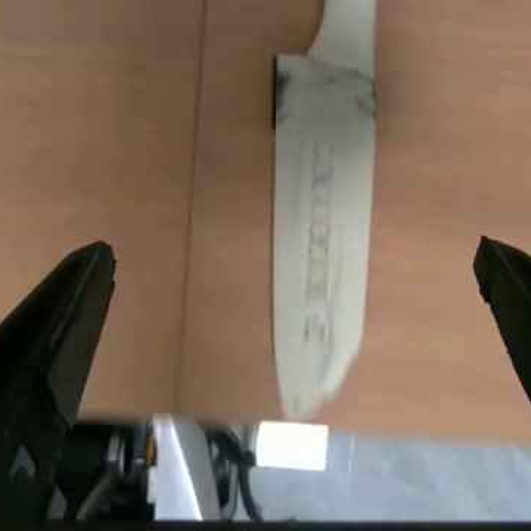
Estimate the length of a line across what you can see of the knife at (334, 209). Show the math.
True size: about 4.3 cm
Opposite edges: (275, 209), (370, 210)
Apparent size = sqrt((370 - 275)^2 + (210 - 209)^2) = 95 px
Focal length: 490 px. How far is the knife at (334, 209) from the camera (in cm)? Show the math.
Distance = focal length * true size / apparent size = 490 * 4.3 / 95 = 22.2 cm
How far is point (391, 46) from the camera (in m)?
0.217
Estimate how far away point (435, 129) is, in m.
0.219
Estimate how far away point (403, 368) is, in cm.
22.6
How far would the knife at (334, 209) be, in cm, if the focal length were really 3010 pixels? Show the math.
Distance = focal length * true size / apparent size = 3010 * 4.3 / 95 = 136.2 cm
